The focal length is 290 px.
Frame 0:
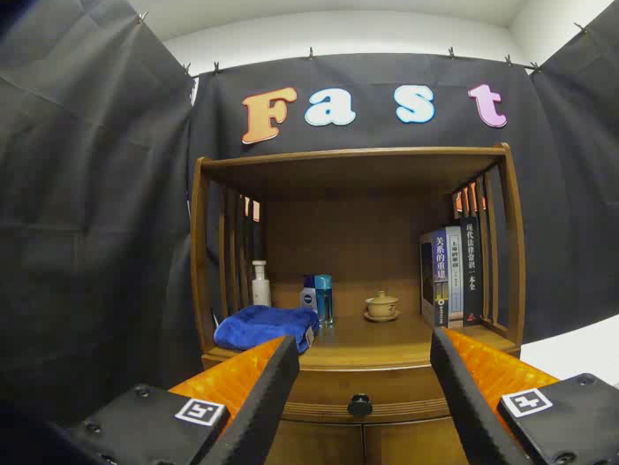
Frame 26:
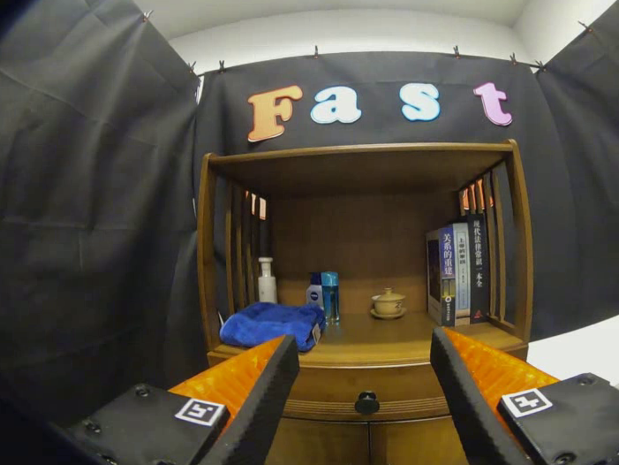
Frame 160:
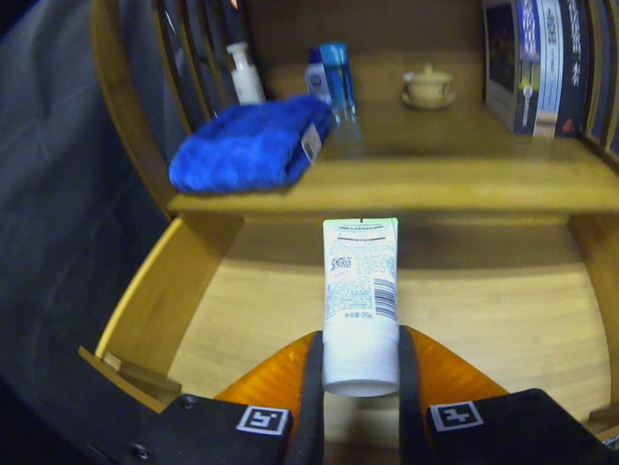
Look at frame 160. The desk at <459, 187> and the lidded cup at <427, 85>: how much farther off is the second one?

127 mm

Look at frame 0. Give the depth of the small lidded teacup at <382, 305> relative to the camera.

691 mm

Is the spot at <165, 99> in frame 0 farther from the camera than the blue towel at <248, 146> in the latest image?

yes

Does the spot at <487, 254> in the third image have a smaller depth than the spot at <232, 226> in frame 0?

yes

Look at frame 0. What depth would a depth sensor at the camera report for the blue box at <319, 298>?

722 mm

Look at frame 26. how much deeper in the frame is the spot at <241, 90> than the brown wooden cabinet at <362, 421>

1104 mm

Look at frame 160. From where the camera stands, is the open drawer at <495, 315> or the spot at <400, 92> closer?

the open drawer at <495, 315>

